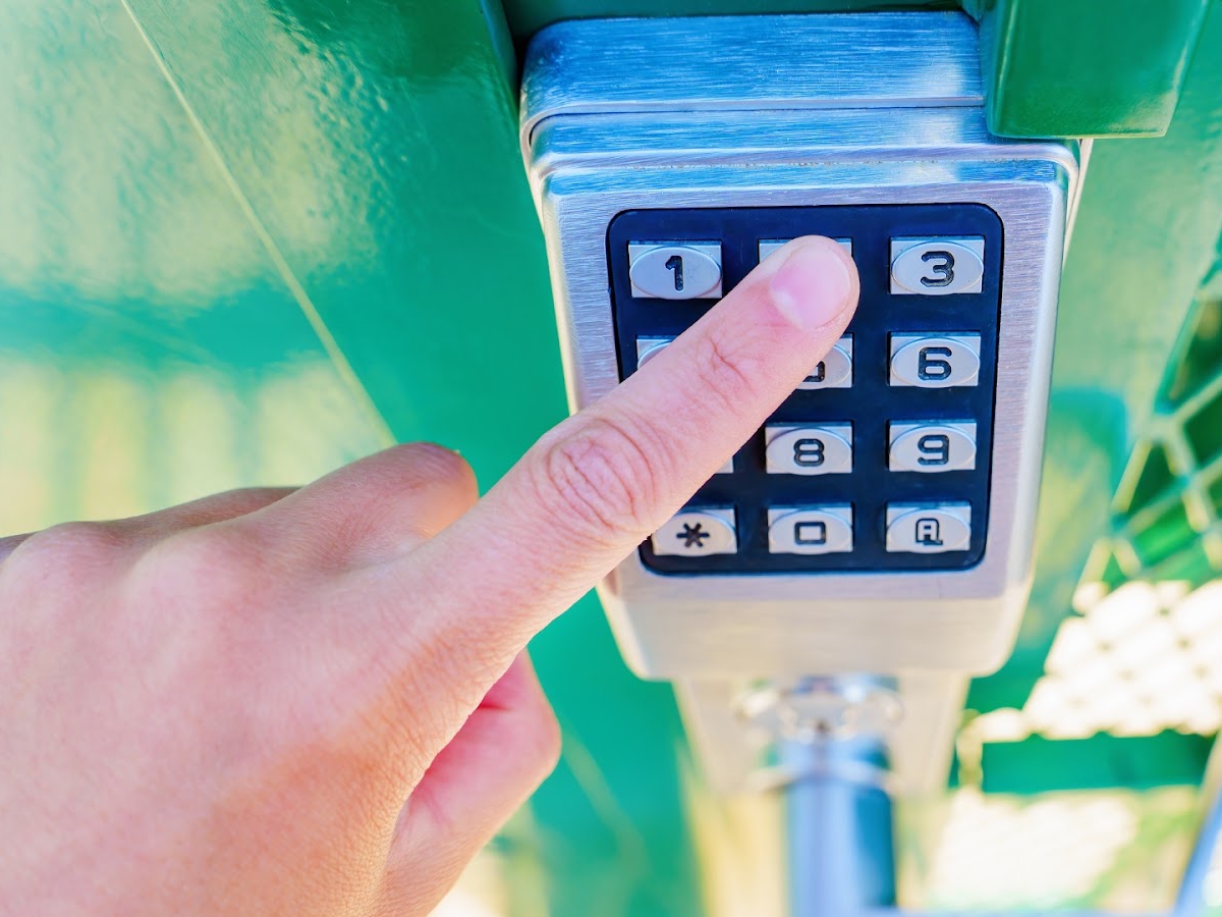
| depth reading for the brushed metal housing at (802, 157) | 236 millimetres. |
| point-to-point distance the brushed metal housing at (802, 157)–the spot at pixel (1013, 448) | 74 millimetres. |
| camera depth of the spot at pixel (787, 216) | 241 millimetres. |
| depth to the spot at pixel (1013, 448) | 275 millimetres. |
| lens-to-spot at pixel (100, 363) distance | 331 millimetres. |
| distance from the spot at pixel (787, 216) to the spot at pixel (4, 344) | 207 millimetres. |
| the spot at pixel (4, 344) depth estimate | 331 millimetres. |
